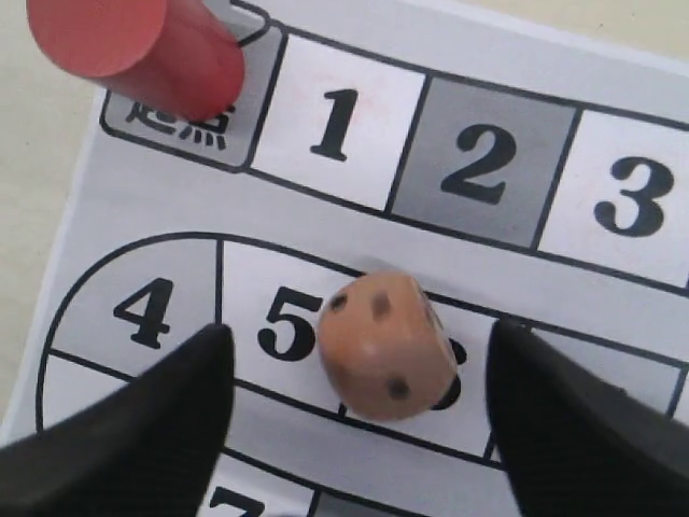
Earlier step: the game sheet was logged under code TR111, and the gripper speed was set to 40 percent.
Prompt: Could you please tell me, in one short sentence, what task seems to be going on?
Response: The gripper seems to be picking up or releasing a die over a board game sheet.

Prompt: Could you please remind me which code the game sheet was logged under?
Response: The game sheet was logged under code TR111.

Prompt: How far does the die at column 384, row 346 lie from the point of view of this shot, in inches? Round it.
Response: 5 inches.

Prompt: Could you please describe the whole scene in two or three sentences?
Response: A white printed sheet with a path of numbered grey and white spaces lies on a pale surface. A red cylindrical piece stands at the upper left, and a small orange-brown die with dark dots is near the middle. Two dark, blurry gripper fingers reach in from the bottom of the view.

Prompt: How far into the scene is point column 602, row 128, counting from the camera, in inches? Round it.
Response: 6 inches.

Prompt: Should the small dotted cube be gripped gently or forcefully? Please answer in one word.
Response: Gently

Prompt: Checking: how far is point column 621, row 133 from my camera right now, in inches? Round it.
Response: 6 inches.

